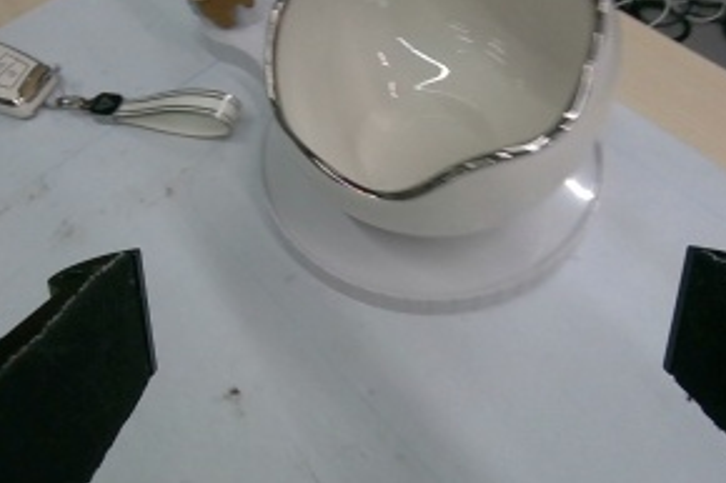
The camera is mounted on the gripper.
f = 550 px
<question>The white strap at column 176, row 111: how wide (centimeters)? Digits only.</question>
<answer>2.3</answer>
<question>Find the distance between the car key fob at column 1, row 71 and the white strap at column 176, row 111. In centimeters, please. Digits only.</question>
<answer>12.0</answer>
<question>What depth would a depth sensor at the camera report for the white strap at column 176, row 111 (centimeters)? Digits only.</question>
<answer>28.4</answer>
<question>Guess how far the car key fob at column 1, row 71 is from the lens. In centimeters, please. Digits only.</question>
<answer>31.4</answer>
